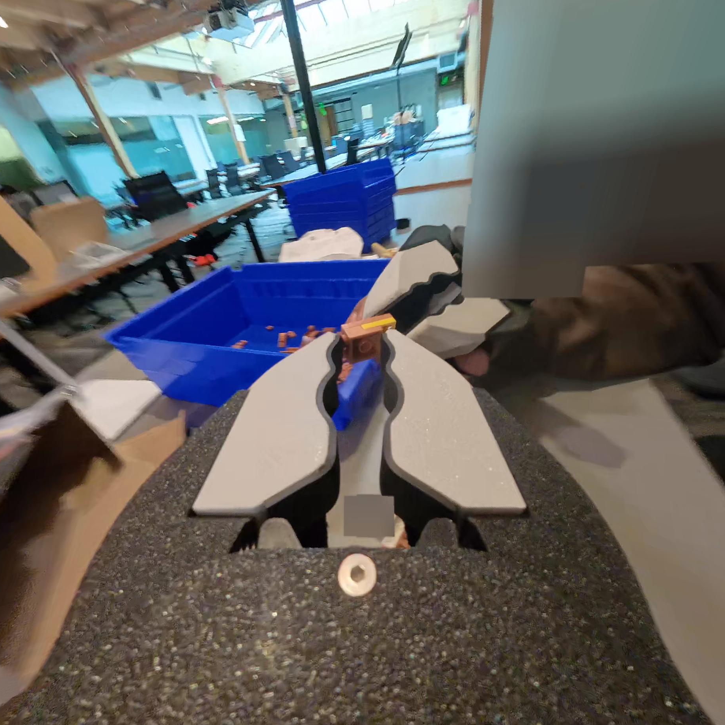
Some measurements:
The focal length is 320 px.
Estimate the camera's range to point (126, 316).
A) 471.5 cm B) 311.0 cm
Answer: B
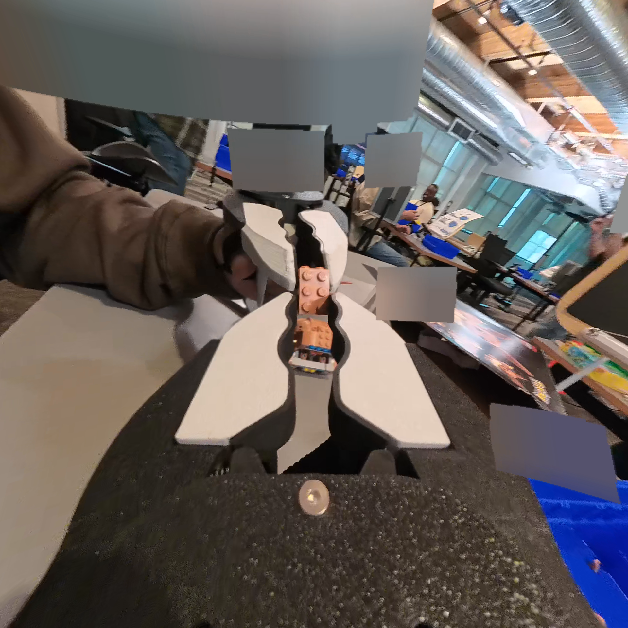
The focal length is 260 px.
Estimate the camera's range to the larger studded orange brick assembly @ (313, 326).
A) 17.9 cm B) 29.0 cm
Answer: B
